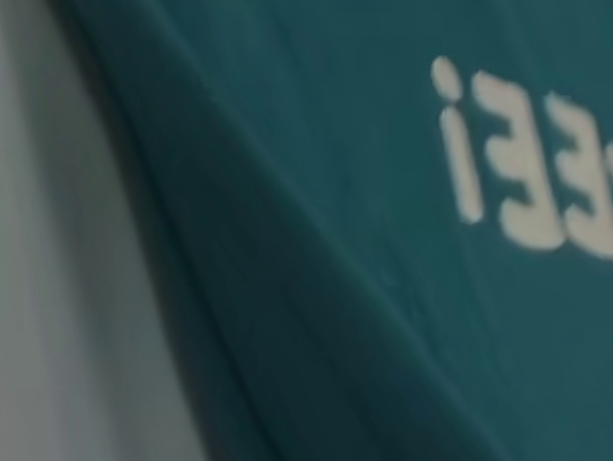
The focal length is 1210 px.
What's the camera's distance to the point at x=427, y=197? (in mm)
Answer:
314 millimeters
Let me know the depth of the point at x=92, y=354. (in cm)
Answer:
22.0 centimeters
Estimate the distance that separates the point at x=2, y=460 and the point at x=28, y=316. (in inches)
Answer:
1.0 inches
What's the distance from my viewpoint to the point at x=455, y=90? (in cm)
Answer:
34.4 centimeters
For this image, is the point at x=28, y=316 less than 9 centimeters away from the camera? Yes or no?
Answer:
No
